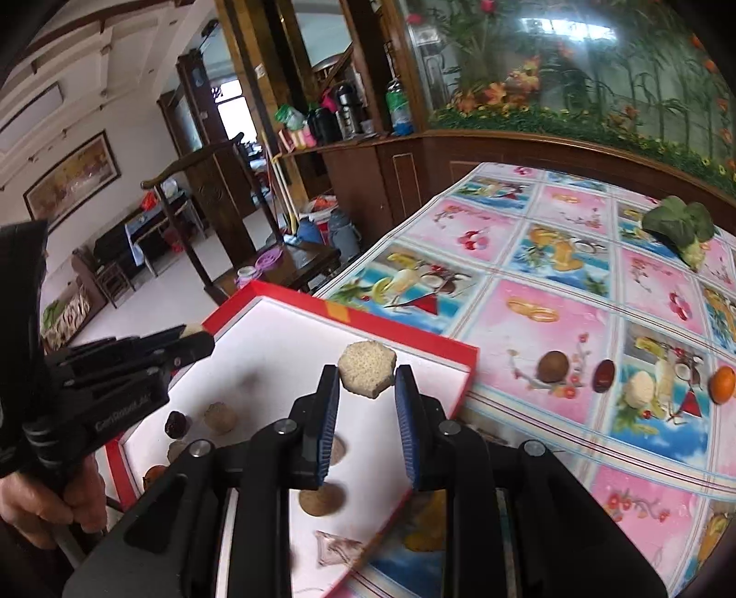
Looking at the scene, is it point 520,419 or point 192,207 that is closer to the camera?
point 520,419

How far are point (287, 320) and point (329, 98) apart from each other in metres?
1.794

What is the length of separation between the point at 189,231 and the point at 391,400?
13.730 ft

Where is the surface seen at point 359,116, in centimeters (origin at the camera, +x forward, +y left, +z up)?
(147.9, 3.4, 115.8)

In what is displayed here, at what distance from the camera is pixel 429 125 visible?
1.191 metres

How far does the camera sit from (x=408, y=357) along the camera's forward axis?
21.1 cm

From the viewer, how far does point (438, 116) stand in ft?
3.775

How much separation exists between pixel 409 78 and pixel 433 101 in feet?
0.569

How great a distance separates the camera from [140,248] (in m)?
2.518

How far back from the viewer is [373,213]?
1589 mm

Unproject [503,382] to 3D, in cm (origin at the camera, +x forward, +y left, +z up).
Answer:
(18.9, -10.4, -5.9)

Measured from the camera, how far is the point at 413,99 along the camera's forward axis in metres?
1.101

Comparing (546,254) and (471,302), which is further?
(546,254)

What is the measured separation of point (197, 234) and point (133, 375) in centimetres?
408.4

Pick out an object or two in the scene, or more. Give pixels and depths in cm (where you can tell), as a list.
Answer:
- brown round fruit (553,366): 16.5 cm
- tablecloth (575,331): 19.8 cm
- orange-brown fruit (154,474)
- pale fruit (638,389)
- orange (722,384)
- leafy green vegetable (679,228)

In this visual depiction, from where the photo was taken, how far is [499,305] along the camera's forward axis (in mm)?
247

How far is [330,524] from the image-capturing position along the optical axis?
0.127 meters

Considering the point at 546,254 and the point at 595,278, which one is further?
the point at 546,254
